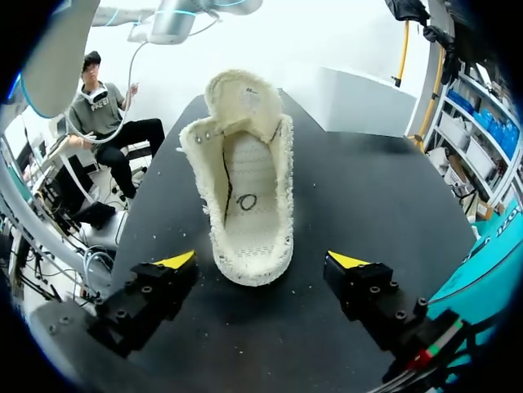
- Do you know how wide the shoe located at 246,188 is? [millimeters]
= 83
